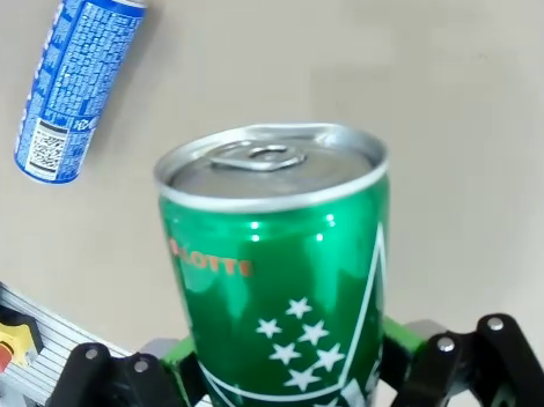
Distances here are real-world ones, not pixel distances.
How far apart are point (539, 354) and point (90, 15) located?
0.452 meters

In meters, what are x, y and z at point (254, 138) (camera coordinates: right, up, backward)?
(-0.005, 0.019, -0.122)

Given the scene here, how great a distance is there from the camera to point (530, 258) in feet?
0.920

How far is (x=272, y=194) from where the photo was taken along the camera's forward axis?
0.089m

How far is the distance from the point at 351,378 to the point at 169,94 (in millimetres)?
215

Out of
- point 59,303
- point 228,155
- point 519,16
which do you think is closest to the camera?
point 228,155

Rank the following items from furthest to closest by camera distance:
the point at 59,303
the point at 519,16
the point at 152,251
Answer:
the point at 59,303 → the point at 152,251 → the point at 519,16

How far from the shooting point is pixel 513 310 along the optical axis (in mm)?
304

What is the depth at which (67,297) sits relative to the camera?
0.357 metres

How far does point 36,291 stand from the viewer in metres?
0.361

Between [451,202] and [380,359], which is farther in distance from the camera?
[451,202]

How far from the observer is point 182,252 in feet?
0.311

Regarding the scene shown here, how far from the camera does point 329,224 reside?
0.280 feet

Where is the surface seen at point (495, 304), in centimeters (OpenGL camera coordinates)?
(18.4, -8.6, -30.2)

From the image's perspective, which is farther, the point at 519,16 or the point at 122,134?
the point at 122,134

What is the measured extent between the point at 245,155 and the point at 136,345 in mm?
325

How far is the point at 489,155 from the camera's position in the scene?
0.251m

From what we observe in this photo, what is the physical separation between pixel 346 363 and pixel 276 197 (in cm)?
5.0

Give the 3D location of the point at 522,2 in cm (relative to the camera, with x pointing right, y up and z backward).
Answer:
(15.6, 12.5, -20.5)

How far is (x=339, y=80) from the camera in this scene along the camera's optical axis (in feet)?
0.800

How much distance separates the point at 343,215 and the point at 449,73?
19.3 cm

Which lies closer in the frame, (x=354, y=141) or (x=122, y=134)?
(x=354, y=141)

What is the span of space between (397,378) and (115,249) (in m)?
0.264
